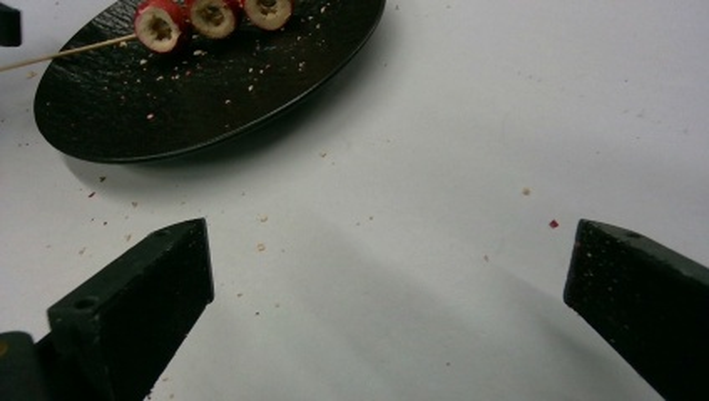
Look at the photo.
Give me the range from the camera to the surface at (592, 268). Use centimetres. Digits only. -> 7.9
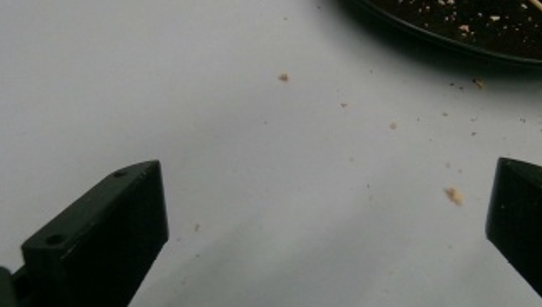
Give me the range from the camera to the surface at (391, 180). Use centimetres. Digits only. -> 14.3
